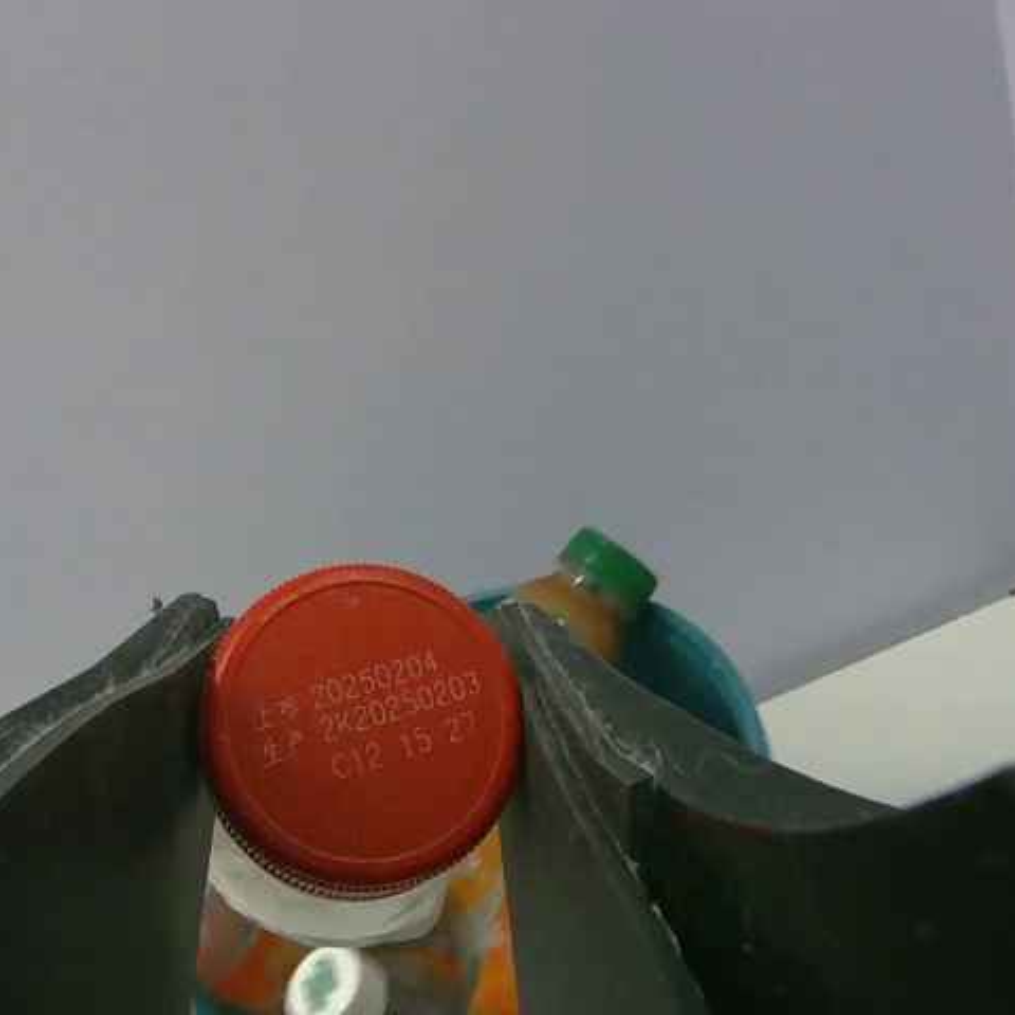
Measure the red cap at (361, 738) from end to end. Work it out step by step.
Physical size ≈ 3.8 cm
Opposite edges: (361, 565), (361, 895)
Apparent size = 895 - 565 = 330 px
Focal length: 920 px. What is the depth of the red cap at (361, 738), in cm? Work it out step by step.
Depth = focal length · physical size / apparent size = 920 · 3.8 / 330 = 10.6 cm
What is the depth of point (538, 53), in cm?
45.8
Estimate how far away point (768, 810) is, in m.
0.068
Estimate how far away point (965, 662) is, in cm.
60.5
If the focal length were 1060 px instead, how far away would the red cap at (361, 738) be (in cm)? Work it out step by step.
Depth = focal length · physical size / apparent size = 1060 · 3.8 / 330 = 12.2 cm
